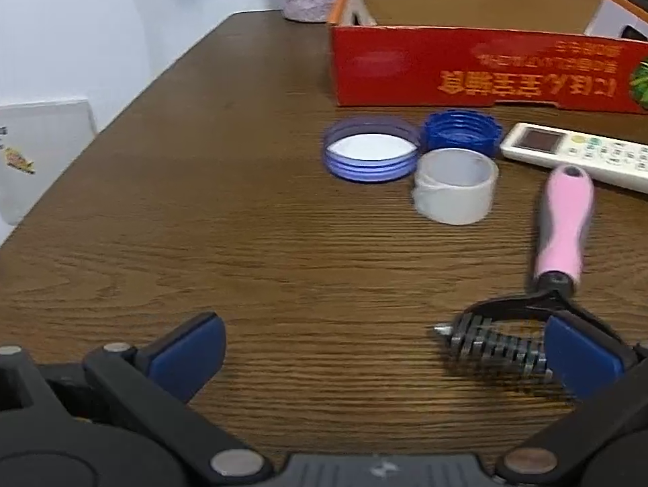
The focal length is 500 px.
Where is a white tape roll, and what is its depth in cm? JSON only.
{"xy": [454, 179], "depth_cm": 29.4}
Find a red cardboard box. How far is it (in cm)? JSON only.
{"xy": [409, 42], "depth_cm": 37.1}
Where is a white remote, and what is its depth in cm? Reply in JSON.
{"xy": [622, 164], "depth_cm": 29.7}
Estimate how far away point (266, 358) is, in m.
0.205
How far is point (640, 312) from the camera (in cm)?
22.2
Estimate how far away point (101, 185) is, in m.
0.316
